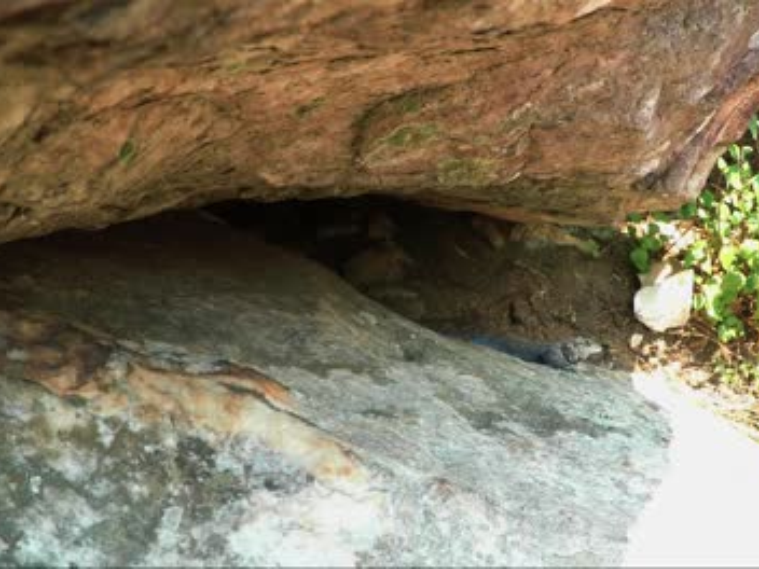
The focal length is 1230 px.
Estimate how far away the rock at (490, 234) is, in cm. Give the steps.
Edges: (474, 216), (504, 246)
Real size ≈ 12.9 cm
Size in the image = √((504 − 474)² + (246 − 216)²) = 42 px
Depth = focal length × real size ÷ size in the image = 1230 × 12.9 ÷ 42 = 377.8 cm
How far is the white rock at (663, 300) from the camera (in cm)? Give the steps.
Edges: (663, 277), (663, 332)
Real size ≈ 16.3 cm
Size in the image = 332 − 277 = 55 px
Depth = focal length × real size ÷ size in the image = 1230 × 16.3 ÷ 55 = 364.5 cm
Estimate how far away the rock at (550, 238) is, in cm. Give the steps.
Edges: (510, 235), (600, 246)
Real size ≈ 27.6 cm
Size in the image = √((600 − 510)² + (246 − 235)²) = 91 px
Depth = focal length × real size ÷ size in the image = 1230 × 27.6 ÷ 91 = 373.1 cm
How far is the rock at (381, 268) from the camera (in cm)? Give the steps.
Edges: (343, 276), (409, 256)
Real size ≈ 19.5 cm
Size in the image = √((409 − 343)² + (276 − 256)²) = 69 px
Depth = focal length × real size ÷ size in the image = 1230 × 19.5 ÷ 69 = 347.6 cm
